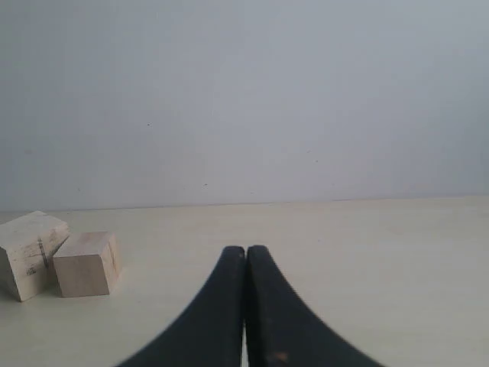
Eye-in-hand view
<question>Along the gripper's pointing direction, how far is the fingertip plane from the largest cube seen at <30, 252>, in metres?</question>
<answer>0.306 metres</answer>
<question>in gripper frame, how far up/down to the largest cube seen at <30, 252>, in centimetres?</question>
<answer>18.9 centimetres down</answer>
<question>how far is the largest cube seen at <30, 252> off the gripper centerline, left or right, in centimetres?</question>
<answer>25.9 centimetres to the left</answer>
